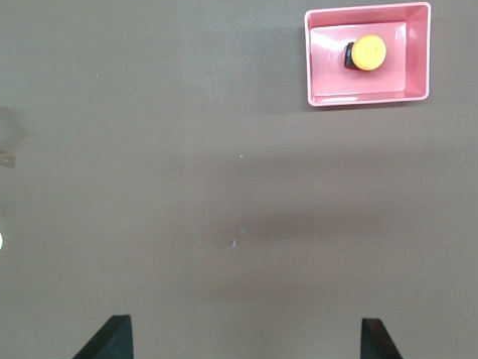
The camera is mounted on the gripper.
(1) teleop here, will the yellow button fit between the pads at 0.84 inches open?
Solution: No.
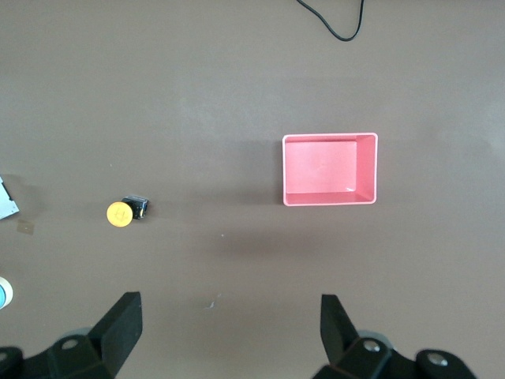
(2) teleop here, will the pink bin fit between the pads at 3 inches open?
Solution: No.
